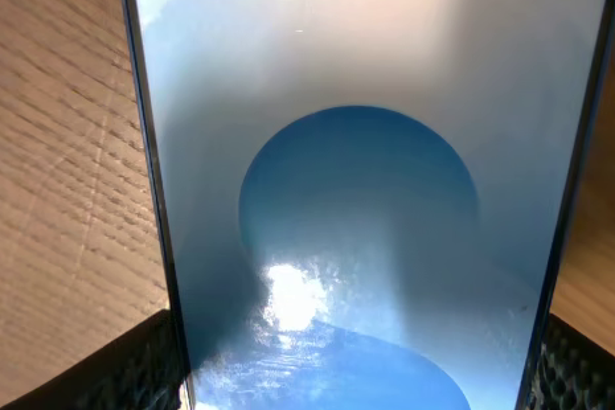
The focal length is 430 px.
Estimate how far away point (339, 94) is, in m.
0.069
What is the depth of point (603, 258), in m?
0.108
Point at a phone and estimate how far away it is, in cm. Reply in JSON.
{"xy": [367, 77], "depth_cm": 6.8}
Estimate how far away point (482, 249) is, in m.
0.079
